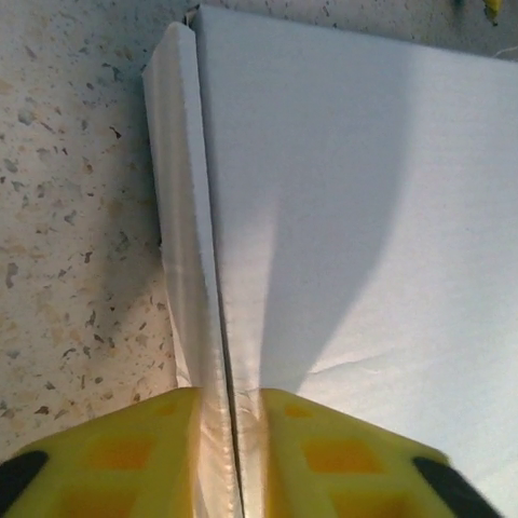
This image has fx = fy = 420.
> how far left right up down to get on the box at pixel x=384, y=216
(a) left 0.048 metres / down 0.026 metres
(b) right 0.048 metres / down 0.026 metres
(c) right 0.048 metres / up 0.026 metres
(d) left 0.048 metres / up 0.026 metres
(c) right 0.048 metres / up 0.026 metres
> distance camera the box at pixel x=384, y=216
(a) 0.075 metres
(b) 0.129 metres
(b) 0.129 metres
